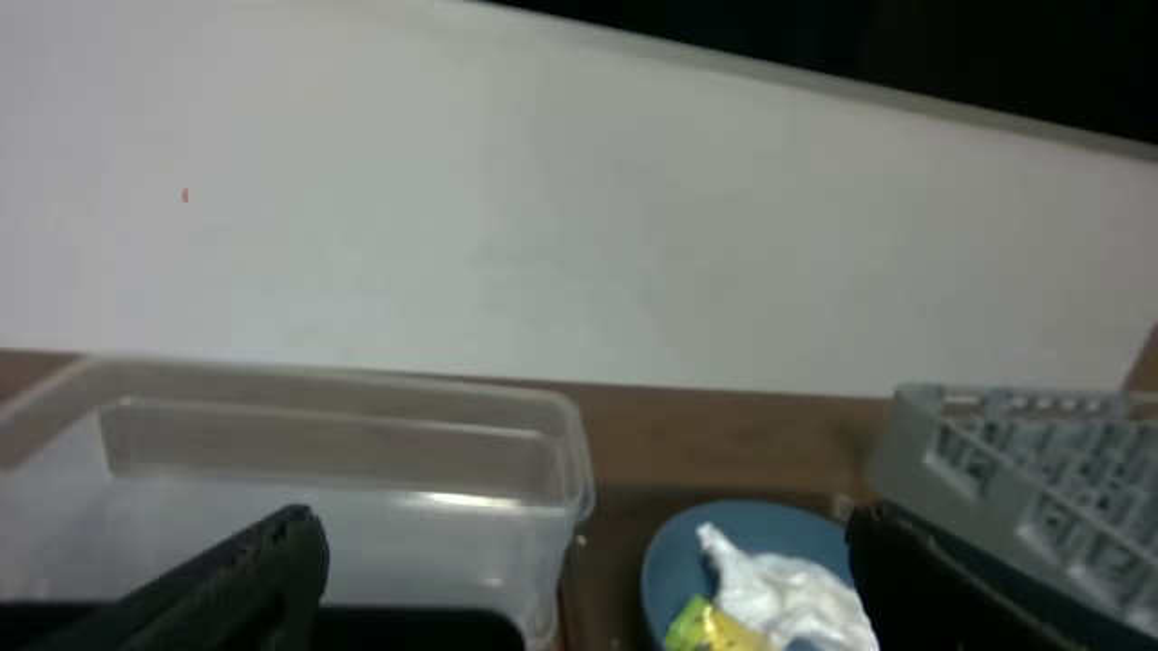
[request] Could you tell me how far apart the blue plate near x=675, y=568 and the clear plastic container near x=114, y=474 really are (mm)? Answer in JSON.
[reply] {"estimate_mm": 382}
